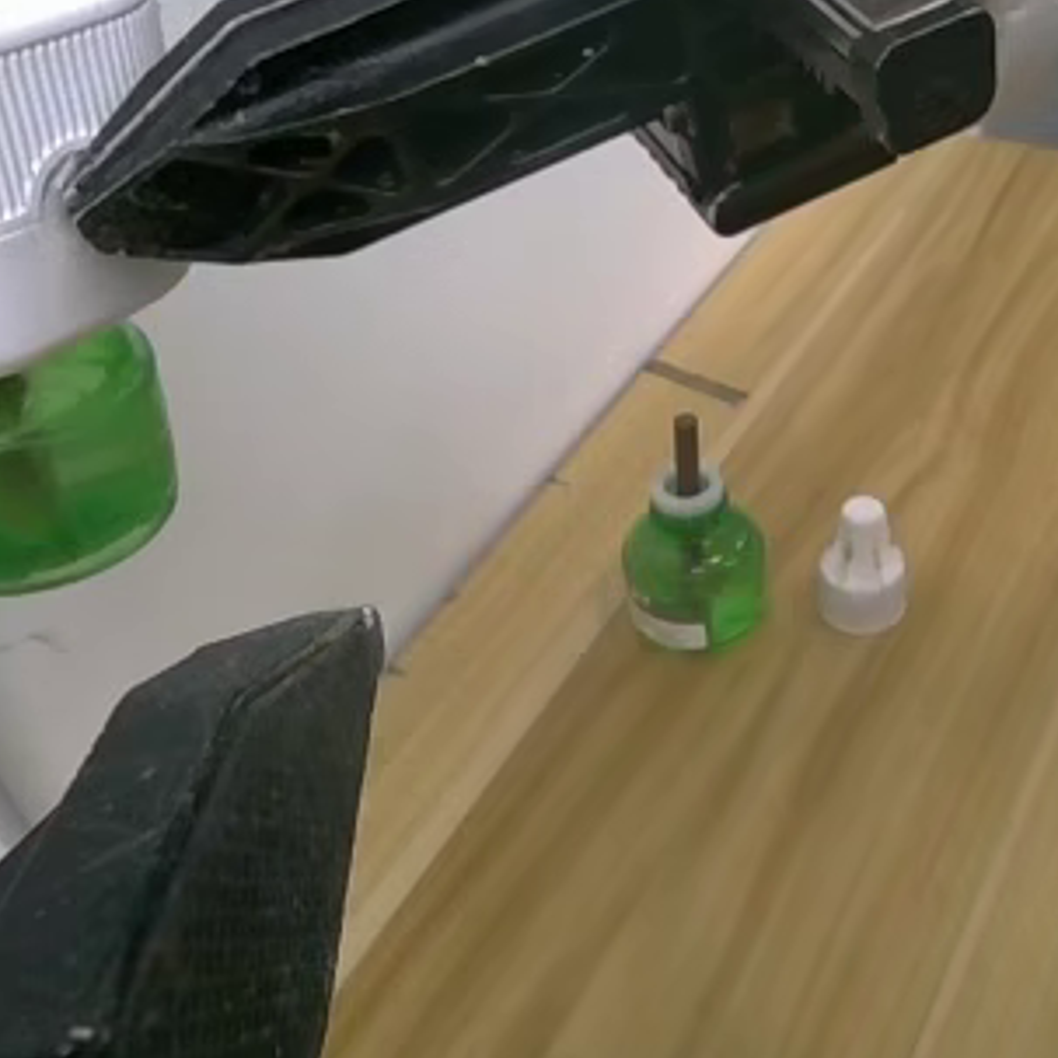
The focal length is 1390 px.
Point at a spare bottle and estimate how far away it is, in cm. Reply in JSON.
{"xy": [693, 553], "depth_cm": 40.1}
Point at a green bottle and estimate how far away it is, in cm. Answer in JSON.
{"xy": [5, 473], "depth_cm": 18.2}
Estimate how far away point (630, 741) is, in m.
0.39
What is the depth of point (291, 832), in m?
0.08
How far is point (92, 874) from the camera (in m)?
0.07
